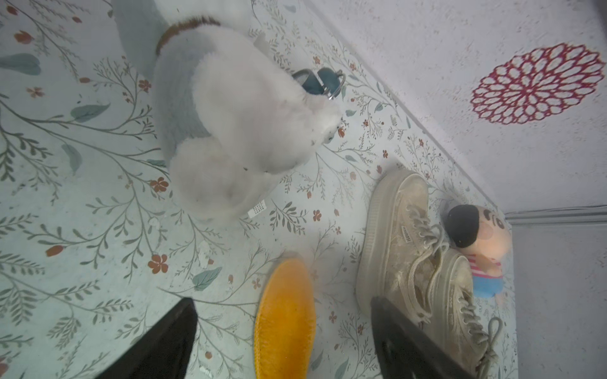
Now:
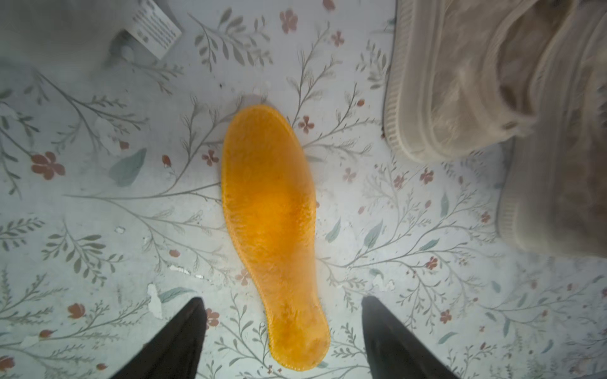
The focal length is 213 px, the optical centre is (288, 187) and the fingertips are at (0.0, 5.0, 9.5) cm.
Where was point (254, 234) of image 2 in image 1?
[271, 351]
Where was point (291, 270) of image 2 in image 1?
out of view
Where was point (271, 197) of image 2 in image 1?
[287, 323]
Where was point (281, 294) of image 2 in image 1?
out of view
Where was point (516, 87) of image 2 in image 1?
[422, 289]
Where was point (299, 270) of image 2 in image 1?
out of view
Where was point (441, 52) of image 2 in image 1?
[389, 261]
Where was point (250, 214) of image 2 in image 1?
[273, 334]
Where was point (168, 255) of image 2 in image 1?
[203, 356]
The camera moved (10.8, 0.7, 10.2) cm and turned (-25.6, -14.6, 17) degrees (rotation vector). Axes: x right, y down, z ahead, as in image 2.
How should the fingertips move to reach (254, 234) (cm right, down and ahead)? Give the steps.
Same point in image 1: (271, 351)
Lens distortion: small
With the camera's turn undone = (271, 351) rotated by (25.6, 14.6, -17) degrees = (352, 227)
Disparity in x = 352 − 254 = 98 px
Pixels from centre = 352 − 288 = 64 px
Depth = (focal length × move right − pixels from centre × move ahead) / disparity = (213 × 10.8 − 64 × 10.2) / 98 = (2300.4 − 652.8) / 98 = 1647.6 / 98 = 16.8 cm
Right of the camera ≈ -2.7 cm
Down from the camera ≈ 3.5 cm
Offset = (right, down, depth) − fingertips = (-2.7, 3.5, 16.8) − (0.0, 5.0, 9.5) = (-2.7, -1.5, 7.3) cm
Between the fingers? no
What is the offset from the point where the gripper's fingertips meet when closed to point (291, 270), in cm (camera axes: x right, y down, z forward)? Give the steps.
Same point in image 1: out of view, so can't triangulate
Estimated depth ≈ 18.1 cm
Right of the camera ≈ 0.2 cm
Down from the camera ≈ 6.6 cm
Offset = (right, down, depth) − fingertips = (0.2, 6.6, 18.1) − (0.0, 5.0, 9.5) = (0.2, 1.6, 8.6) cm
Between the fingers? no
